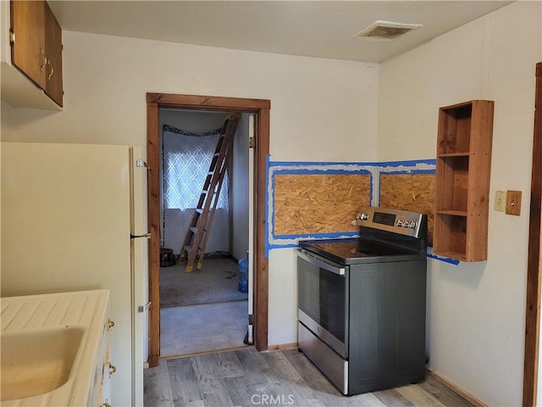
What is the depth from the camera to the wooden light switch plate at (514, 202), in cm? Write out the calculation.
Edge pixels: (514, 190), (512, 215)
Actual size across the view ≈ 13.6 cm
Size in pixels = sqrt((514 - 512)^2 + (215 - 190)^2) = 25 px
Focal length ≈ 400 px
Depth = focal length * actual size / size in pixels = 400 * 13.6 / 25 = 217.6 cm
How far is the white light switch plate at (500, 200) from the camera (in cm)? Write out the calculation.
Edge pixels: (500, 190), (499, 211)
Actual size across the view ≈ 12.1 cm
Size in pixels = sqrt((500 - 499)^2 + (211 - 190)^2) = 21 px
Depth = focal length * actual size / size in pixels = 400 * 12.1 / 21 = 230.5 cm
